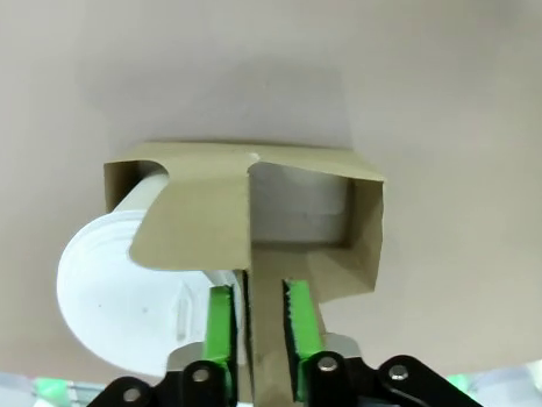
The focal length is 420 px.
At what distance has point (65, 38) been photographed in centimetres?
30.2

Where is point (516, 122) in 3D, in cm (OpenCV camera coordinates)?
(23.4, -7.6, 34.9)

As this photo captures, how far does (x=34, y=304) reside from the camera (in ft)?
1.200

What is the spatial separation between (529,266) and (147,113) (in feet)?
1.350

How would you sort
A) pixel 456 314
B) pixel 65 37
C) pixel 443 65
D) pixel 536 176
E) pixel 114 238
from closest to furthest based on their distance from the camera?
pixel 114 238 < pixel 65 37 < pixel 443 65 < pixel 536 176 < pixel 456 314

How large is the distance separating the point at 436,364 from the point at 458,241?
0.481 ft

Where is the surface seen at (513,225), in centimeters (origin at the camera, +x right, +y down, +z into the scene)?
(24.6, 2.1, 37.9)

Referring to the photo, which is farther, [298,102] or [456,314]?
[456,314]

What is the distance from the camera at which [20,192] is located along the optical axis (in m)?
0.333

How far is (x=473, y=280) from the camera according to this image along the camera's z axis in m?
0.393

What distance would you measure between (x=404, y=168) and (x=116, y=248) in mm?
257

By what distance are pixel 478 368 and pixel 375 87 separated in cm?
34.1

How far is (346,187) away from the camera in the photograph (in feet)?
1.152

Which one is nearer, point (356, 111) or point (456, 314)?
point (356, 111)

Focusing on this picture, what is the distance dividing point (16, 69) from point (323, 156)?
0.878 ft

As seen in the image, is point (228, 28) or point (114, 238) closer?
point (114, 238)

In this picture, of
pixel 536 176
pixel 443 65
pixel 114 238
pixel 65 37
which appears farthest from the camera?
pixel 536 176

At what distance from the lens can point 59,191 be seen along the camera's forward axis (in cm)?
33.7

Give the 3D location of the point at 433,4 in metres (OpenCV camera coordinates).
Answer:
(0.141, -0.169, 0.316)

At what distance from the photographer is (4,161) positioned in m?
0.324

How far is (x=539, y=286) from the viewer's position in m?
0.404

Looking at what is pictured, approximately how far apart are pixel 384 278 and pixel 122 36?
31.3 centimetres

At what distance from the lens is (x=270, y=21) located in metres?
0.313
